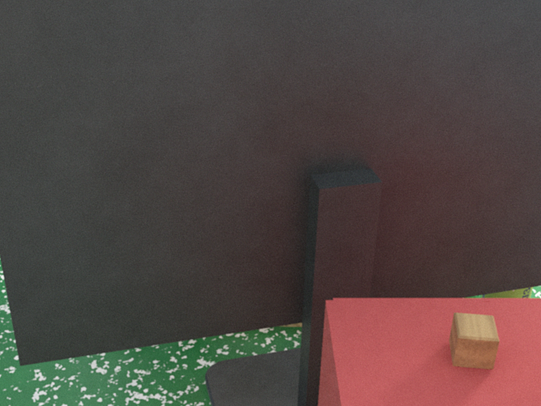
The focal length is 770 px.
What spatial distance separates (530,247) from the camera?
2.501ft

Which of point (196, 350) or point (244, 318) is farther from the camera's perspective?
point (196, 350)

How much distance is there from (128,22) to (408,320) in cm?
29.2

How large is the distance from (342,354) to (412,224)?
0.726ft

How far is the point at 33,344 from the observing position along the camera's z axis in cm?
66.5

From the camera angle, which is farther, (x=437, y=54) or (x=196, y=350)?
(x=196, y=350)

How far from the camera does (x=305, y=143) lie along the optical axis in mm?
636

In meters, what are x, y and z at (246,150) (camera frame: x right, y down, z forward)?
(-0.019, -0.043, 0.625)

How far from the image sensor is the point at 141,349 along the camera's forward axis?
2.867 ft

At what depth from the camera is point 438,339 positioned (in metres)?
0.537

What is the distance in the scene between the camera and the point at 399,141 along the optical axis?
660 mm

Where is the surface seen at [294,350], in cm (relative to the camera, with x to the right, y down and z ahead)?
(2.7, 16.5, 86.4)

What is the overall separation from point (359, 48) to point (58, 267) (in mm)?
301

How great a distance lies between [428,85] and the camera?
640 millimetres

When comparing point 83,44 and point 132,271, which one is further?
point 132,271

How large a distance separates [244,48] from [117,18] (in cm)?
9.6

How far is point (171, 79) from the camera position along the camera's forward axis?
57.9cm
